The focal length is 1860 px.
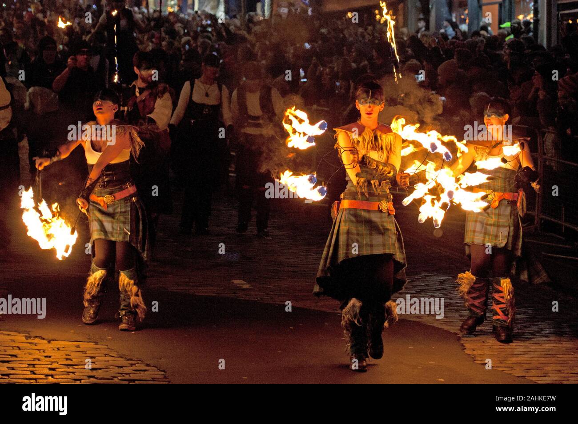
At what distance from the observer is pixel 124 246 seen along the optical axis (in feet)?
49.5

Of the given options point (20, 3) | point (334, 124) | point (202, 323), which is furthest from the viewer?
point (20, 3)

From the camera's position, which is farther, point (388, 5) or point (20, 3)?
point (20, 3)

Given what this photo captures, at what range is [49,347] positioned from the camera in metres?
13.6

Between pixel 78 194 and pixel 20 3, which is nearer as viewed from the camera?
pixel 78 194

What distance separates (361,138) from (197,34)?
108 feet

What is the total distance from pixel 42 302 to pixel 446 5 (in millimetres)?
42390

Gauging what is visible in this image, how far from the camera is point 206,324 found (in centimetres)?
1538

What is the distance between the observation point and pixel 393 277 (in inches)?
537

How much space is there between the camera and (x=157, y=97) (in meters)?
21.2

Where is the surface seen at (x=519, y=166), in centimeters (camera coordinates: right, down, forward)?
(189, -38, 1527)

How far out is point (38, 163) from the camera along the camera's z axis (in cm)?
1480

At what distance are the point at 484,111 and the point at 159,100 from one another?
6588 millimetres

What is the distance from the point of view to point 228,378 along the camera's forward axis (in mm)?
12119

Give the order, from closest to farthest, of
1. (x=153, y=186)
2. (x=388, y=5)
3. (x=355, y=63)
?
1. (x=153, y=186)
2. (x=355, y=63)
3. (x=388, y=5)

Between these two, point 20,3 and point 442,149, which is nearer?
point 442,149

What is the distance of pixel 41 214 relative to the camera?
49.6ft

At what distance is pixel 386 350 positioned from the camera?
46.2 ft

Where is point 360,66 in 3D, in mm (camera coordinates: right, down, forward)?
(1217, -2476, 31739)

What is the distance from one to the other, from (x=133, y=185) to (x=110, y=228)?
1.54 feet

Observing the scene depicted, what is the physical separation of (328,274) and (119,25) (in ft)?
34.3

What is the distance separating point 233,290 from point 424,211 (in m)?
5.07

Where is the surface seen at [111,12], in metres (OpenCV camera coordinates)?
(-2.39, -2.69, 25.14)
